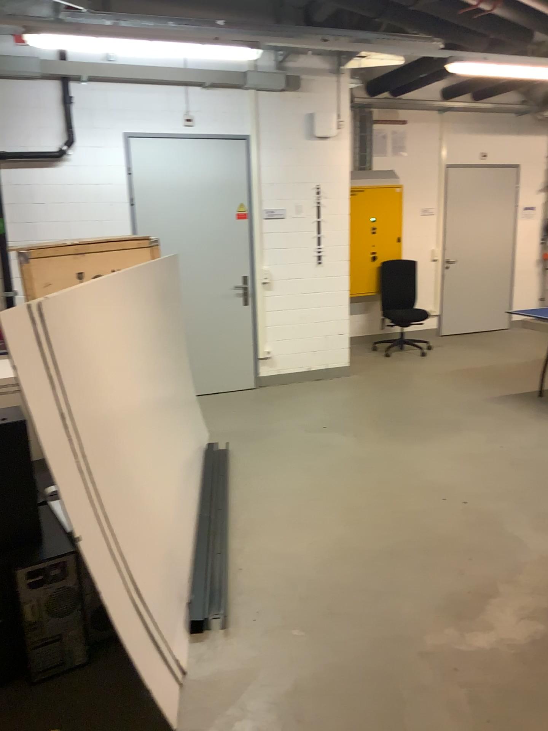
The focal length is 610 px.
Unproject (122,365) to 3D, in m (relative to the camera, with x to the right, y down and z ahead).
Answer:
(-0.67, 0.04, 2.68)

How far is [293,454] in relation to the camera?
164 inches

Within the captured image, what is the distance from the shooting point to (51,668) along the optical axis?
214cm

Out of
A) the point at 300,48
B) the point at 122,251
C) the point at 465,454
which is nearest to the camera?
the point at 122,251

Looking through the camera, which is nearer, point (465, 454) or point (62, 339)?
point (62, 339)

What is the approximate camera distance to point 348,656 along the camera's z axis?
219 cm

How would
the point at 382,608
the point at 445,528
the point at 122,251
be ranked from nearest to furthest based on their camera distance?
1. the point at 382,608
2. the point at 445,528
3. the point at 122,251

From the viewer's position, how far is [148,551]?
7.69 ft

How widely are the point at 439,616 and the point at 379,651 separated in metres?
0.33

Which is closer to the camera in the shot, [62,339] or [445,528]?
[62,339]

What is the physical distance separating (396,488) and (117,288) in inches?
78.1

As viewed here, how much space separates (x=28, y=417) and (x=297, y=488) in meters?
2.18

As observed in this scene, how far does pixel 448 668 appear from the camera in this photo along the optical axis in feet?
6.97

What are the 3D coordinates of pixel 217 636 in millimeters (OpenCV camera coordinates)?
(-216, 1078, 2336)

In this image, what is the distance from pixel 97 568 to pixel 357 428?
300 centimetres

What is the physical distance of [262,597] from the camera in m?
2.57

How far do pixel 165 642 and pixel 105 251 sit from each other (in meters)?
2.39

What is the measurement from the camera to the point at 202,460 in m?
4.00

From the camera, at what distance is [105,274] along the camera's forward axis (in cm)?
272

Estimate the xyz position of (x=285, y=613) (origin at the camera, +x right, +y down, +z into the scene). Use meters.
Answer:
(0.05, 1.04, 2.45)

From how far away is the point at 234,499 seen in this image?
138 inches

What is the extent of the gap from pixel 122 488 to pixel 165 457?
801 millimetres
